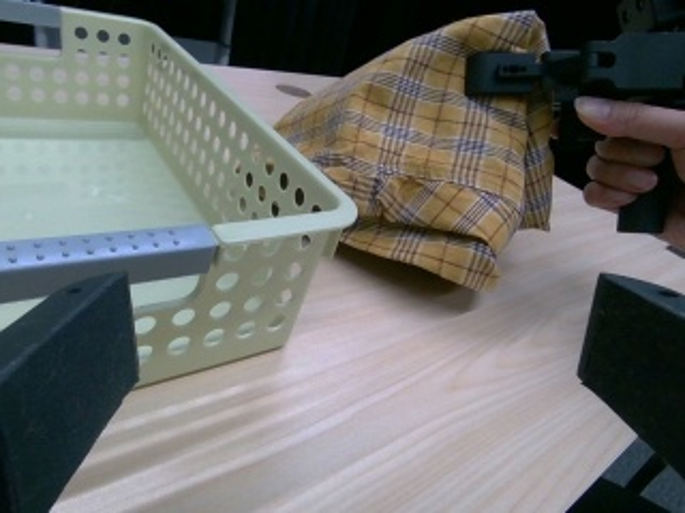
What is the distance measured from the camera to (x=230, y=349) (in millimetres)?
202

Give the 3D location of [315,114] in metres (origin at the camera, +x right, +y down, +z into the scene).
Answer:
(-0.020, -0.104, 0.337)

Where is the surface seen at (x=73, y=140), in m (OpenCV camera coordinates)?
(-0.199, -0.086, 0.330)

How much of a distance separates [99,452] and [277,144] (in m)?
0.151

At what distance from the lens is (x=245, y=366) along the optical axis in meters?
0.213

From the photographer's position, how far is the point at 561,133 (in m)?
0.307

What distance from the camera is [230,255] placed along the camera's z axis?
0.553 ft

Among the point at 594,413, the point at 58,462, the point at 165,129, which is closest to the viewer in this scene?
the point at 58,462

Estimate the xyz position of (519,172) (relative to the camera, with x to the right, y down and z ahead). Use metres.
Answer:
(0.110, -0.053, 0.295)

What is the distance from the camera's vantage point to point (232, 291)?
0.178m

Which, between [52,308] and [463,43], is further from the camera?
[463,43]

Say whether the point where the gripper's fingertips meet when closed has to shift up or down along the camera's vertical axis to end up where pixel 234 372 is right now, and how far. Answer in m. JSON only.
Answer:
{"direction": "down", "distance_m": 0.046}

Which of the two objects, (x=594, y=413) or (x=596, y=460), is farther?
(x=594, y=413)

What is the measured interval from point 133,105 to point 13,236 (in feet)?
0.565

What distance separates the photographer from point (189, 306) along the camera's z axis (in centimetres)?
17.0

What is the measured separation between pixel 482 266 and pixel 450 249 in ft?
0.072

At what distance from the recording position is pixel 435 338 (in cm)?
27.2

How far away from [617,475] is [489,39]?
25.1 cm

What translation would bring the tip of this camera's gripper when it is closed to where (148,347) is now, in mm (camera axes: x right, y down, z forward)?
(-78, 28, 61)

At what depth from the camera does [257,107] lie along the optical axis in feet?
1.718

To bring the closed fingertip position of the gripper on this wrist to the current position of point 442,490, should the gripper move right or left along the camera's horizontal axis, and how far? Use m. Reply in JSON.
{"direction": "right", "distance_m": 0.037}

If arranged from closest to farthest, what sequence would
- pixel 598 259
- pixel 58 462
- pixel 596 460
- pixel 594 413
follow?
pixel 58 462 < pixel 596 460 < pixel 594 413 < pixel 598 259

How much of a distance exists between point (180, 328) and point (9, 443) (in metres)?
0.126

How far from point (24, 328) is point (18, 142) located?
1.038ft

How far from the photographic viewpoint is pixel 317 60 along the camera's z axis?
2132 mm

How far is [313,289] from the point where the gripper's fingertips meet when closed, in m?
0.165
